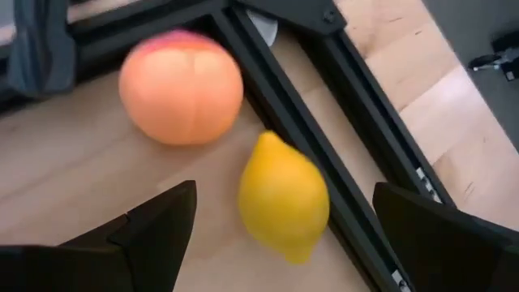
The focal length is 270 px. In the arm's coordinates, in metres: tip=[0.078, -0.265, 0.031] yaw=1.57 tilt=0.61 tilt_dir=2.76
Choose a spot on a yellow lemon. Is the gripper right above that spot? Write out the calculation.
Yellow lemon: pixel (284, 199)
Where the gripper would land: (275, 193)
Error right in the picture ~ 0.003 m
Error up in the picture ~ -0.002 m
Picture right, in the arm's axes = (cos(yaw), sin(yaw)) = (cos(1.57), sin(1.57)) = (0.001, 1.000)
Picture up, in the arm's axes = (-sin(yaw), cos(yaw)) = (-1.000, 0.001)
Move = error right * picture right + error up * picture up = 0.003 * (0.001, 1.000) + (-0.002) * (-1.000, 0.001) = (0.002, 0.003) m
Target = tip + move = (0.078, -0.265) + (0.002, 0.003) = (0.080, -0.262) m
Distance to move = sqrt(0.002**2 + 0.003**2) = 0.004 m
Lined up (within 0.02 m)? 0.004 < 0.02, so yes
